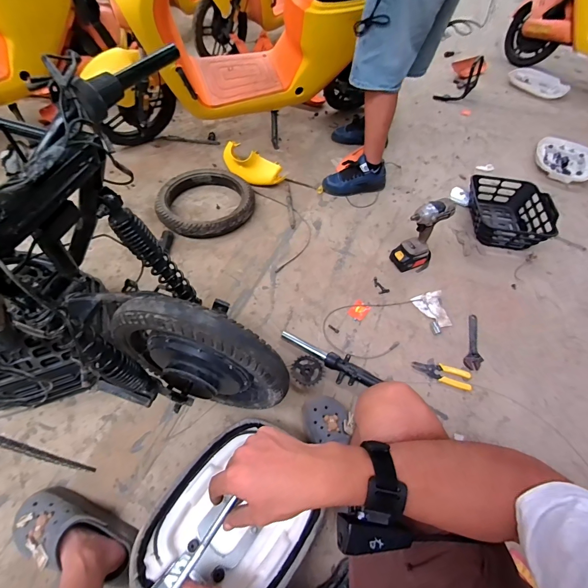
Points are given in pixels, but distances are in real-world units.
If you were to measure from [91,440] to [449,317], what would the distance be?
1055 mm

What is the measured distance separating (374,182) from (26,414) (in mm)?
1360

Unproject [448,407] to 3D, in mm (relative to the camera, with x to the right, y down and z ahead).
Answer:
(413, 303, 866)

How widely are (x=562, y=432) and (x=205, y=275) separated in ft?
3.687

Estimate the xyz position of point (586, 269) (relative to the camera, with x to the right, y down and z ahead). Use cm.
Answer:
(113.8, -9.7, 126.0)

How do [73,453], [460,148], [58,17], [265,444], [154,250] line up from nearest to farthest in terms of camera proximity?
[265,444]
[154,250]
[73,453]
[58,17]
[460,148]

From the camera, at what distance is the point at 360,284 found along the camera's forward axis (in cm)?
107.7

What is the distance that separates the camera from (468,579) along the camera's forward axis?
0.327 m

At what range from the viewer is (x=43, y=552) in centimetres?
59.4

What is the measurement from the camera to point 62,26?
134.0 cm

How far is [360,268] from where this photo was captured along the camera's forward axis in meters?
1.094

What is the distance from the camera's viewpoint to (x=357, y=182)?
4.353 feet

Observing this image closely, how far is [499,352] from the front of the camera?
3.201 feet

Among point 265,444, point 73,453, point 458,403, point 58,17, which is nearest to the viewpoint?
point 265,444

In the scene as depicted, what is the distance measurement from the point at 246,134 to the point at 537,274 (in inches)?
55.31

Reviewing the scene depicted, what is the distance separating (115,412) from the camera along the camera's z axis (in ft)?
2.691

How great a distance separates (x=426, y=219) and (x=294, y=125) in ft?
3.401

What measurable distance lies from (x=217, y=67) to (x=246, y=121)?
357 mm

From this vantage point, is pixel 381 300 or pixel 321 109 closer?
pixel 381 300

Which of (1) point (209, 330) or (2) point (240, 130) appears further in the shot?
(2) point (240, 130)

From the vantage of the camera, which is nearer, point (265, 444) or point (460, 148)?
point (265, 444)

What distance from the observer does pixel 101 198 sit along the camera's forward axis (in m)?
0.499

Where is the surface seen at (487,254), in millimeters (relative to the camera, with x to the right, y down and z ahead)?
(733, -150, 1227)
